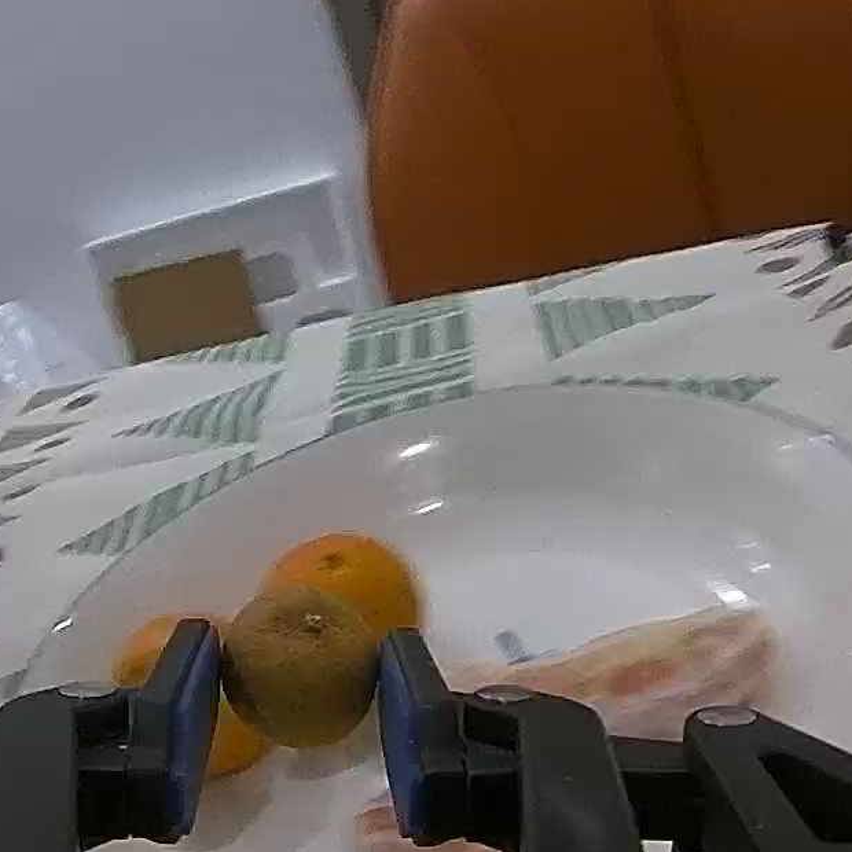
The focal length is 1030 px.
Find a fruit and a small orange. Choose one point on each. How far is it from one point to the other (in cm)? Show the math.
Fruit: pixel (303, 649), depth ≈ 12.7 cm
Small orange: pixel (386, 575), depth ≈ 24.5 cm
Difference in the image plane ≈ 2.3 cm
Depth difference = 24.5 - 12.7 = 11.8 cm
Total distance = sqrt(difference in the image plane^2 + depth difference^2) = sqrt(2.3^2 + 11.8^2) = 12.0 cm
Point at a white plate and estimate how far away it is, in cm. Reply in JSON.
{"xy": [554, 520], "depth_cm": 27.6}
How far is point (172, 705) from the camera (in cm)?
10.2
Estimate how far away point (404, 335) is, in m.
0.462
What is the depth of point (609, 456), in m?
0.272
